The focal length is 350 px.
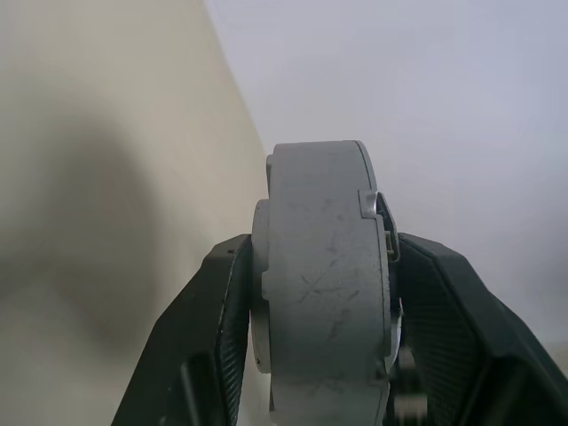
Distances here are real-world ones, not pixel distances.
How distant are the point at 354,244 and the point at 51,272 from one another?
9.1 cm

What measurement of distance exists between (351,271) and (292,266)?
0.014 metres

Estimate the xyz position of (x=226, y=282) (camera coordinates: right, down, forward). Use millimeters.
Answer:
(-11, 13, 71)

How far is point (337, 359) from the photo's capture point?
79 millimetres

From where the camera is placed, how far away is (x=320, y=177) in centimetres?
9.7

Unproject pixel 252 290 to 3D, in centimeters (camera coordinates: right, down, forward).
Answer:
(-0.8, 1.9, 8.8)

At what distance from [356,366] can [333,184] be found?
4.6cm

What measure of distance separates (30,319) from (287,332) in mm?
71

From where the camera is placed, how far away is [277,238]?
0.085 meters

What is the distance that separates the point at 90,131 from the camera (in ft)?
0.504

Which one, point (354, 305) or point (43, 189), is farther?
point (43, 189)

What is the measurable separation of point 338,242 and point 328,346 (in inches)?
0.94

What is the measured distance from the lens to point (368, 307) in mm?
79

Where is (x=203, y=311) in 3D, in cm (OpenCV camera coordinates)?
(-1.5, 1.8, 6.6)

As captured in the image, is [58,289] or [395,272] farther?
[58,289]

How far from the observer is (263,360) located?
0.089 m

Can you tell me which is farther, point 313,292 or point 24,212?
point 24,212

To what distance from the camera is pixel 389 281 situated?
0.084 meters

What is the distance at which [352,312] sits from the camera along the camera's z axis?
0.079m

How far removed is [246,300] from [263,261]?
1.1cm

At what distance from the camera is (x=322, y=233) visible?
0.085 metres
